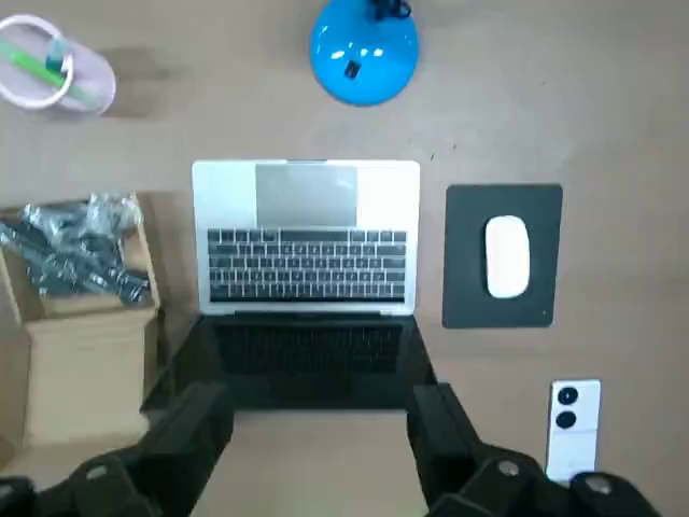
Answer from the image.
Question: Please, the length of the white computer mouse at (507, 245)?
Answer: Looks like 11.4 centimetres.

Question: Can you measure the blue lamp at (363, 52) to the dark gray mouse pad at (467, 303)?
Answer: It's about 36.9 centimetres.

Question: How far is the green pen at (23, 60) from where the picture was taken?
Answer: It's about 45.4 centimetres away.

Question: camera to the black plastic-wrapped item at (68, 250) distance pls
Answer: I'd say 53.3 centimetres.

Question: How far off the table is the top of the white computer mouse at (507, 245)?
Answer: It reaches 2.5 centimetres.

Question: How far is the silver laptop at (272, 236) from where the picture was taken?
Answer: Roughly 57.3 centimetres.

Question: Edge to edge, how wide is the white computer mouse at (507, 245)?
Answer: 5.7 centimetres

